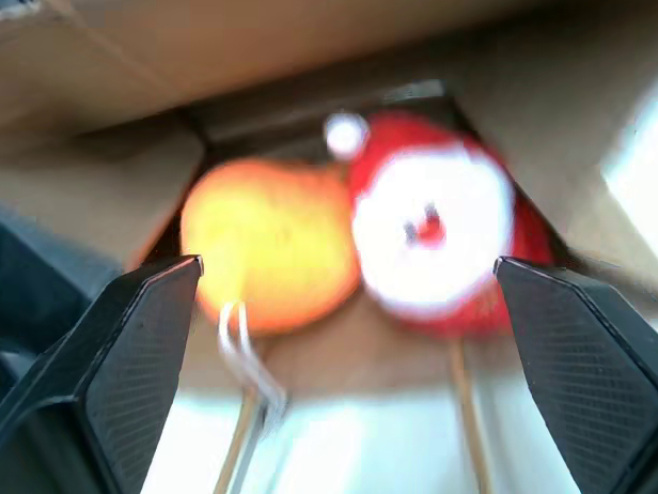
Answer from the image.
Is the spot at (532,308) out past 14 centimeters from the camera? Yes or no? No
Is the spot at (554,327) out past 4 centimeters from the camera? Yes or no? Yes
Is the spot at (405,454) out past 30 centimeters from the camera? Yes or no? No
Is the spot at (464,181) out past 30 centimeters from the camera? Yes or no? No
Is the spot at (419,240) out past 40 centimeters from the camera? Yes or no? No
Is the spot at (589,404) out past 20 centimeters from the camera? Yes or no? No
